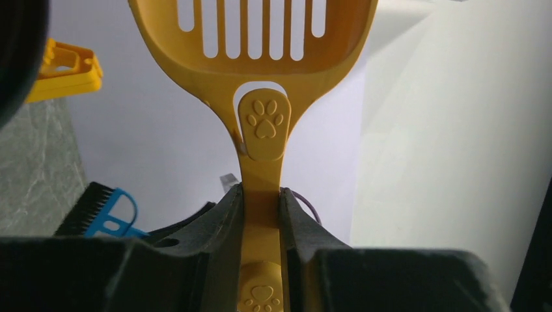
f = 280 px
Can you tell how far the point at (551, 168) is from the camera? 124.3 cm.
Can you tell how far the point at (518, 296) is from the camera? 147.3 cm.
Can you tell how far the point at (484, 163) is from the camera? 114.7 cm.
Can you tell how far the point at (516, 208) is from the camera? 127.5 cm.
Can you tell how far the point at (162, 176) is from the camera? 84.3 cm.
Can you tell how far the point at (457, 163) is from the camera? 111.9 cm.
